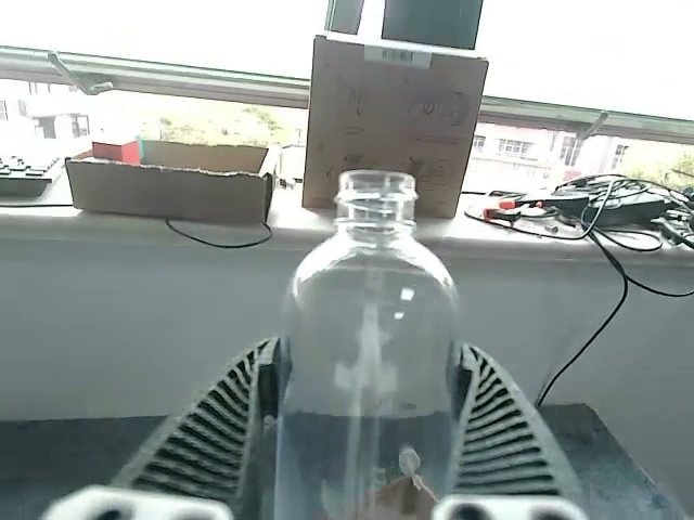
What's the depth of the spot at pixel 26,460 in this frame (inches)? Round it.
That's 20 inches.

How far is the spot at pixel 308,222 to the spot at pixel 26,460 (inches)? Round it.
15 inches

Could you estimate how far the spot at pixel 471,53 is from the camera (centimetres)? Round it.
Roughly 50 centimetres from the viewpoint.

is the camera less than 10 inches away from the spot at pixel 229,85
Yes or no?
No

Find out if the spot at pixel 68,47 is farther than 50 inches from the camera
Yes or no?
No

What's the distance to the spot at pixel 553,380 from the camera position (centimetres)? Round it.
Estimated at 69 centimetres.

